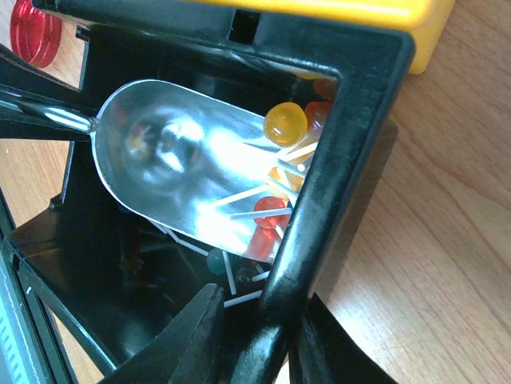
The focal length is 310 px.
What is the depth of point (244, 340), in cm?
7.9
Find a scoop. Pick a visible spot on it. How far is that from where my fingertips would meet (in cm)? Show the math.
Where the fingertips would meet: pixel (259, 302), depth ≈ 9.5 cm
Scoop: pixel (176, 150), depth ≈ 14.1 cm
Forward = object depth − fingertip depth = 14.1 − 9.5 = 4.6 cm
Right of the fingertips ≈ -3.7 cm
Down from the fingertips ≈ -5.2 cm
Total distance = √(forward² + right² + down²) = √(4.6² + (-3.7)² + (-5.2)²) = 7.9 cm
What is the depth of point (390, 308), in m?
0.129
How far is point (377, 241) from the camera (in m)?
0.131
